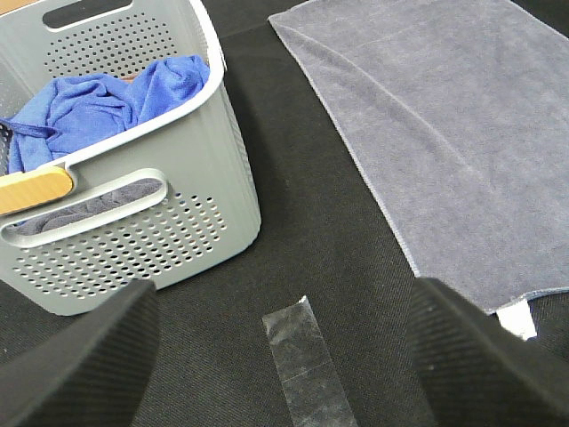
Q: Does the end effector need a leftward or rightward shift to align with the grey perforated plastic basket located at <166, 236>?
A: Left
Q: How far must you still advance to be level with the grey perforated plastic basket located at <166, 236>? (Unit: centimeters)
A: 24.1 cm
